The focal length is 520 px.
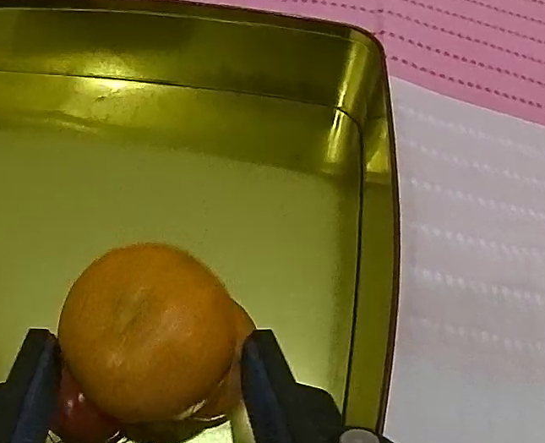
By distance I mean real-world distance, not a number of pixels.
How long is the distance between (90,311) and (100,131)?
5.10 inches

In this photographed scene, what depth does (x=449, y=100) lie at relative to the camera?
243mm

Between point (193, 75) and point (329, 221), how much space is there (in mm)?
87

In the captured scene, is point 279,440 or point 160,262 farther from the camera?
point 160,262

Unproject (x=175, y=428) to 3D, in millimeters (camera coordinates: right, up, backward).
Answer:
(-29, -67, -156)

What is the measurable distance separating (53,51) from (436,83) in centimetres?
18.7

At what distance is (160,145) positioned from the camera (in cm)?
21.1

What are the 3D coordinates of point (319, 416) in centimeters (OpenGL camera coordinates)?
(1.0, -3.5, -9.0)

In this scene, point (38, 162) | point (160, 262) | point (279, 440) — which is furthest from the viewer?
point (38, 162)

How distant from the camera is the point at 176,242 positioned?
0.622ft

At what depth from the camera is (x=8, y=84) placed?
22.0 centimetres

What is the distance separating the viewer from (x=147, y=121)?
21.6cm

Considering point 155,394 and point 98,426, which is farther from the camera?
point 98,426

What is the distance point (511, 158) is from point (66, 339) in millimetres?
211

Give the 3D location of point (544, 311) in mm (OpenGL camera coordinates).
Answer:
(115, -36, -192)

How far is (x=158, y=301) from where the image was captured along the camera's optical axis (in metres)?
0.102

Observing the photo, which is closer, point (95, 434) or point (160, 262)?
point (160, 262)

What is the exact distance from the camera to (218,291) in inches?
4.39

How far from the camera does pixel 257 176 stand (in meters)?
0.208

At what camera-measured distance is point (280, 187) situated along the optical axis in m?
0.207

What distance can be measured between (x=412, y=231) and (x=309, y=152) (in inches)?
2.11

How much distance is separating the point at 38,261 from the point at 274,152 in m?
0.104

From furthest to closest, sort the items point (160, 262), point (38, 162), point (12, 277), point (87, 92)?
point (87, 92) → point (38, 162) → point (12, 277) → point (160, 262)
